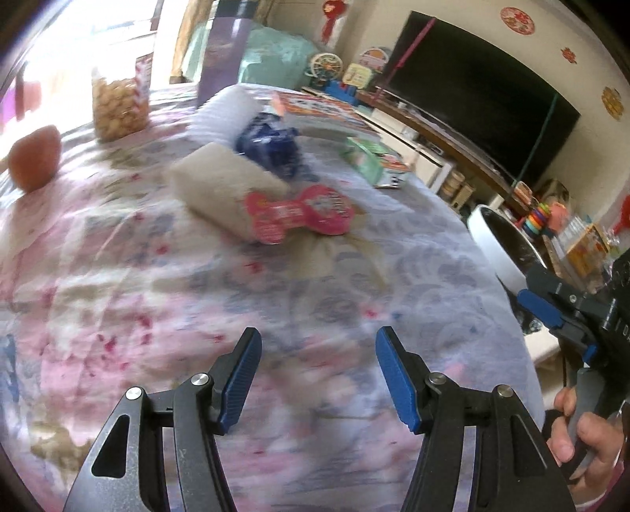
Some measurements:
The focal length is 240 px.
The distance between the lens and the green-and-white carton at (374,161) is 258 mm.
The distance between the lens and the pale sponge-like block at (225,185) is 147 mm.
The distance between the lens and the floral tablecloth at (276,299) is 145 mm.
